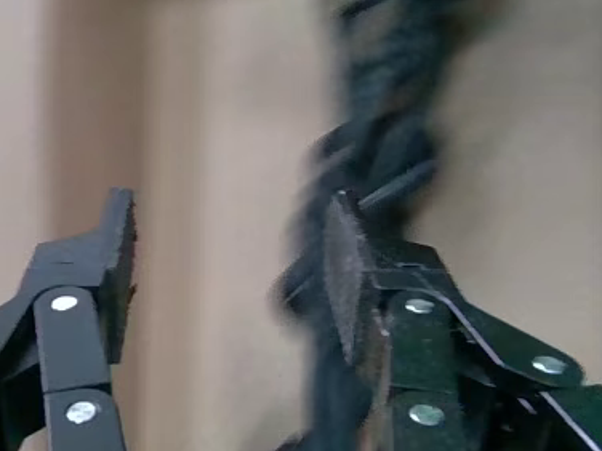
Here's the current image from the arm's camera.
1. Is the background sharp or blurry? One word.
Blurry
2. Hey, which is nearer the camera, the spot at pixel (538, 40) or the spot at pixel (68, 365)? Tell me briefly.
The spot at pixel (68, 365) is the nearer one.
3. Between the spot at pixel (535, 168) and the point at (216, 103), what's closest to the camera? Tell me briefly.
It's the spot at pixel (535, 168).
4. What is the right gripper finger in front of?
The right gripper finger is in front of a dark, braided, rope-like object.
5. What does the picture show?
Two black gripper fingers are open near a dark, braided, rope-like object over a tan surface.
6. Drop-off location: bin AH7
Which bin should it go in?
It should go in bin AH7.
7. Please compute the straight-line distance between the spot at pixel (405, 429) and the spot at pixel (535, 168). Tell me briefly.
Somewhere around 0.145 m.
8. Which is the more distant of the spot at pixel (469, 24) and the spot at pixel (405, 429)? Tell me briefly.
The spot at pixel (469, 24) is further away.
